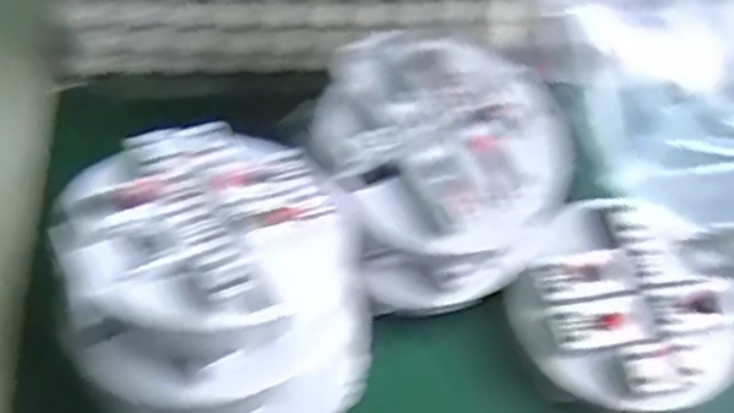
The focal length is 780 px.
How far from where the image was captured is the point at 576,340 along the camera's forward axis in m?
0.337

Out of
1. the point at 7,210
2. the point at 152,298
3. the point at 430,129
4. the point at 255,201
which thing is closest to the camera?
the point at 152,298

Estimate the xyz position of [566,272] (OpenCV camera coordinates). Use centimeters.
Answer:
(9.1, 3.0, 35.6)

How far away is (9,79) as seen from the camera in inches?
15.94

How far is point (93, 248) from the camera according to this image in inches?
10.74

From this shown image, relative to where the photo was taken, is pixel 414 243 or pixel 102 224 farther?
pixel 414 243

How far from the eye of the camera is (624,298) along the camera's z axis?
13.75 inches

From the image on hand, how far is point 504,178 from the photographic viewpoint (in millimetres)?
335

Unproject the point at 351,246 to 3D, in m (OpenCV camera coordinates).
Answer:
(-0.006, 0.016, 0.314)

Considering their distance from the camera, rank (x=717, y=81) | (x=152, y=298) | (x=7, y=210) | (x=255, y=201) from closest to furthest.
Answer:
(x=152, y=298), (x=255, y=201), (x=7, y=210), (x=717, y=81)

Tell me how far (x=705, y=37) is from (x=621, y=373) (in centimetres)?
20.2

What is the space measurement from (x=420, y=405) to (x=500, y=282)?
0.096m

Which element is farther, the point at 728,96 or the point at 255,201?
the point at 728,96

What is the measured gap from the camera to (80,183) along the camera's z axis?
29.8 cm

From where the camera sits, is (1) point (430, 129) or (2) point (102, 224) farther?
(1) point (430, 129)

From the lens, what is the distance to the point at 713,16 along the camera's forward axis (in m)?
0.425

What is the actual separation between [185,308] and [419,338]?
0.569ft

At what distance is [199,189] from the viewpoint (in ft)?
0.994

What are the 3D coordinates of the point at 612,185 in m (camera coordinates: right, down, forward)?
(0.124, -0.011, 0.393)

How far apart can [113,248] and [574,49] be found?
0.833 feet

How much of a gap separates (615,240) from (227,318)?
0.192m

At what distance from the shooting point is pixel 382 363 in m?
0.409
